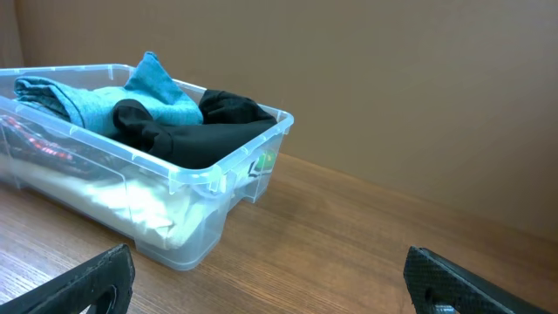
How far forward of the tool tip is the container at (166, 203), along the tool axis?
That'd be 178mm.
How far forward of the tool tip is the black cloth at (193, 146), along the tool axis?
That'd be 216mm.
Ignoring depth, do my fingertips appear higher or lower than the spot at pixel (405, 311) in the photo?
The fingertips are higher in the photo.
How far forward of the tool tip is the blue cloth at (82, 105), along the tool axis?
That'd be 246mm.
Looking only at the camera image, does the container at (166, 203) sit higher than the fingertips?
Yes.
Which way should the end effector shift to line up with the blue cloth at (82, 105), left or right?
Confirmed: left.
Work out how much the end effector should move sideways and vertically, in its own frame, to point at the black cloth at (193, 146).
You'd move 93mm to the left and 49mm down.
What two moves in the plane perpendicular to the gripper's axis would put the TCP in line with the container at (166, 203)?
It's 118mm to the left and 99mm down.
